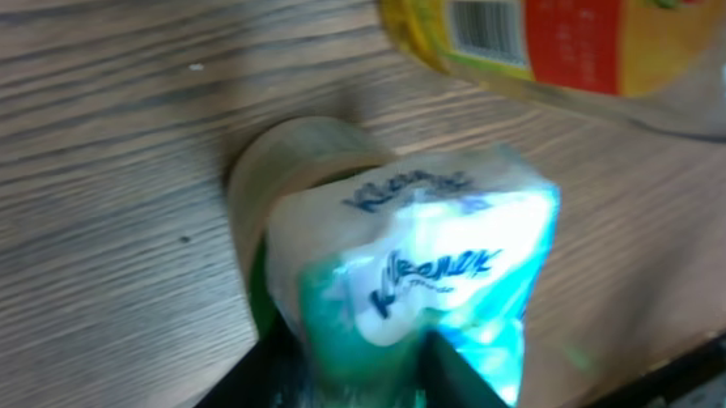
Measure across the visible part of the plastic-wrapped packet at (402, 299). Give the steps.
Physical span ≈ 4.9 cm
Edges: (293, 332), (545, 257)
Span in pixels = √((545 − 293)² + (332 − 257)²) = 263 px
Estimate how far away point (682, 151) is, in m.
0.250
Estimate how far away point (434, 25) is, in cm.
12.7
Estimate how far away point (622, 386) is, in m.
0.353
